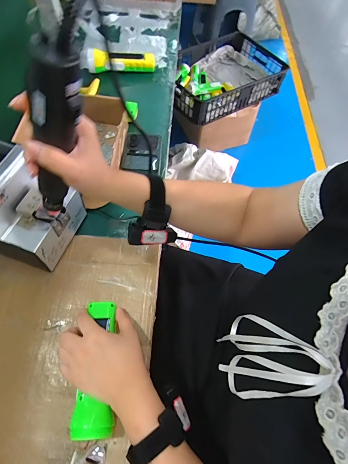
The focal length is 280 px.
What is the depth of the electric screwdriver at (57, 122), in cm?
30.4
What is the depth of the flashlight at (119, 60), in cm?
70.7
